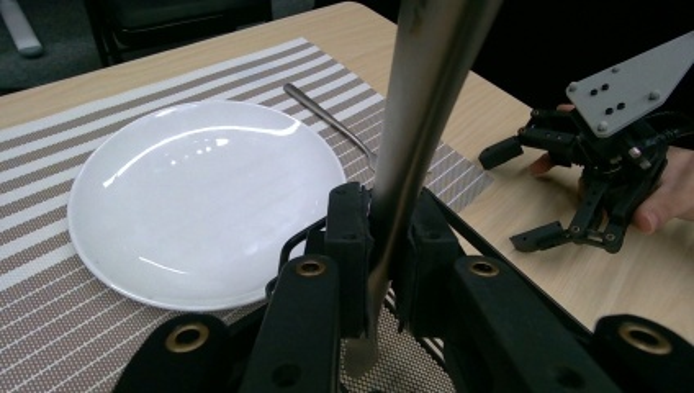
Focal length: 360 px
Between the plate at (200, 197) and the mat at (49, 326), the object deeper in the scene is the plate.
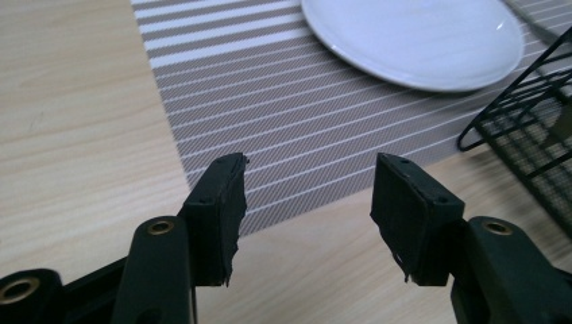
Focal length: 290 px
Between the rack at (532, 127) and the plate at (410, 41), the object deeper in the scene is the plate.
